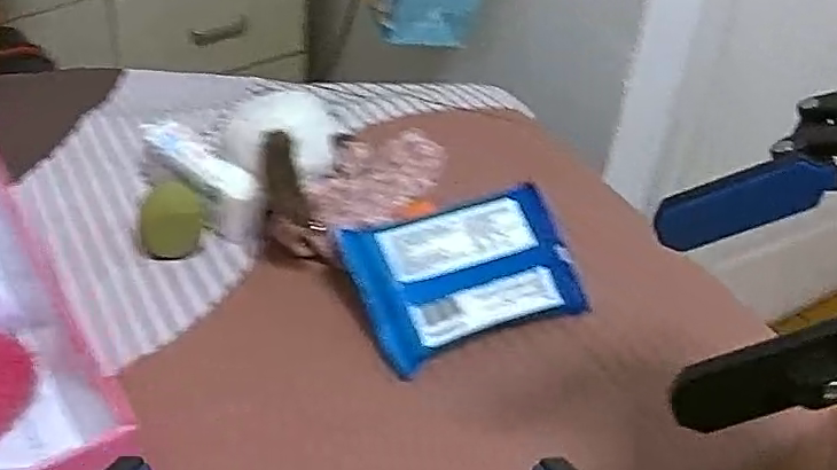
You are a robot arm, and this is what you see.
(1) To bring the blue wipes pack at 462,273 to the green ball at 171,220, should the robot move it toward the left or the right side of the image?
Solution: Left.
(2) The white-and-brown plush at 289,133 stays put; if you carried the blue wipes pack at 462,273 there, would you move it right or left across the image?
Solution: Left.
(3) in this photo, which way does the small tube at 198,164 have to slide to end up at the blue wipes pack at 462,273: right or left?
Solution: Right.
(4) In the photo, compared with the small tube at 198,164, is the blue wipes pack at 462,273 down or up?
Solution: Down.
(5) Looking at the picture, is the white-and-brown plush at 289,133 down or up from the blue wipes pack at 462,273? Just say which.
Solution: Up.
